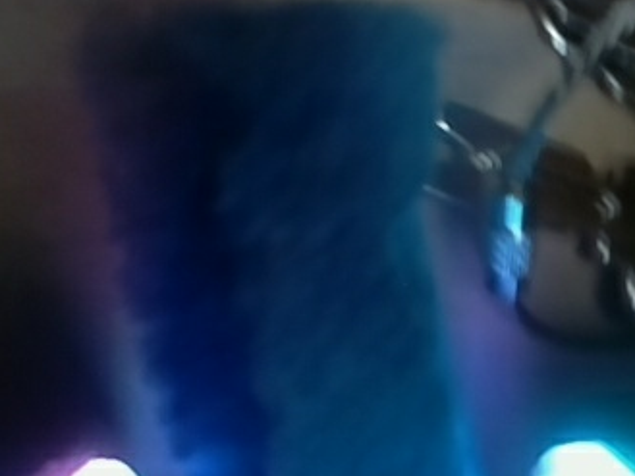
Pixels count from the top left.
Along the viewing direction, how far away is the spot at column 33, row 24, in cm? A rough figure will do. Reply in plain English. The estimated depth of the spot at column 33, row 24 from the camera is 6 cm.
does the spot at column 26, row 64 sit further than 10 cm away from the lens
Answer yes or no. No.
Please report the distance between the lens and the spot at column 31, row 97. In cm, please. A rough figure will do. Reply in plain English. The range from the camera to the spot at column 31, row 97 is 6 cm.
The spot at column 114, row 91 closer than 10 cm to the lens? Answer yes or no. Yes.
